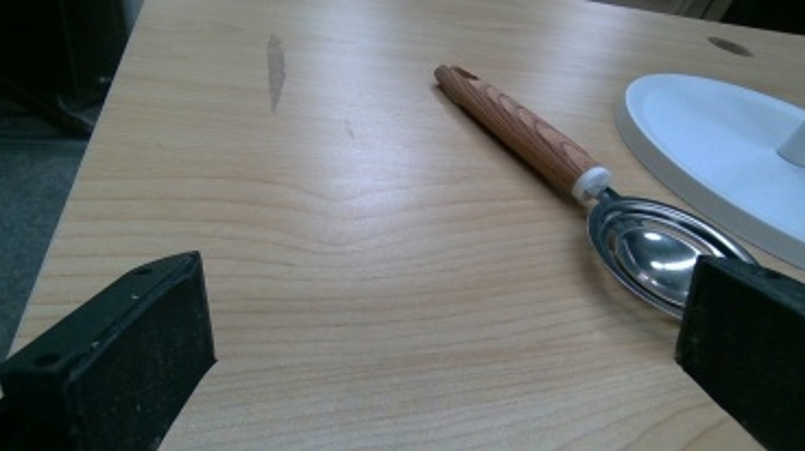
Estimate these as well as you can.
Query: Is the handle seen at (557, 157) too wide for gripper fingers that max out at 0.9 centimetres? Reply YES or NO.
Result: YES
Query: How should the handle seen at (557, 157) be displaced, using the camera's left/right, up/down and forward/back directions, so that it sits where the scoop seen at (651, 238) is? Use centimeters.
Result: 3.0 centimetres right, 3.8 centimetres down, 2.4 centimetres back
